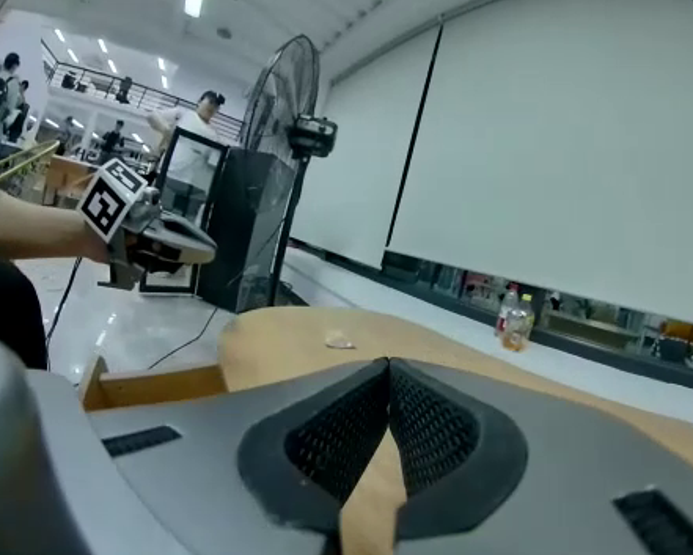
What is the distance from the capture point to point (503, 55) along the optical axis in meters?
0.776

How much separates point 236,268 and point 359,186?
3.378ft

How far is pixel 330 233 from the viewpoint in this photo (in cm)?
195.9

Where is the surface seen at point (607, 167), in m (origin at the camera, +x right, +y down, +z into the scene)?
(0.944, -0.382, 0.485)

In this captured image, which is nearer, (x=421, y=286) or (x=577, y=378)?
(x=577, y=378)

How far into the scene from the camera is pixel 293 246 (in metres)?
2.712

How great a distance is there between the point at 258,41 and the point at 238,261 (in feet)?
10.000

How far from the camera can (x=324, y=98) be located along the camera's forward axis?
2478 millimetres

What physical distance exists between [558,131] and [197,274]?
7.193 feet

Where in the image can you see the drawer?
[150, 389]

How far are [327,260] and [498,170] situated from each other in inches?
61.31

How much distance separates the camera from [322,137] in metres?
0.886

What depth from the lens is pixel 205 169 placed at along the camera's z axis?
137.5 cm

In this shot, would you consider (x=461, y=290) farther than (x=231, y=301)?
No

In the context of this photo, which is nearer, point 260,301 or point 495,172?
point 495,172

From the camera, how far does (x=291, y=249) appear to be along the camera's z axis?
8.558 feet

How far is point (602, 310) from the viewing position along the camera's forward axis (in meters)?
0.616

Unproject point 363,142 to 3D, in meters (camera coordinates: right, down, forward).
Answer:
(0.110, -1.090, 1.733)
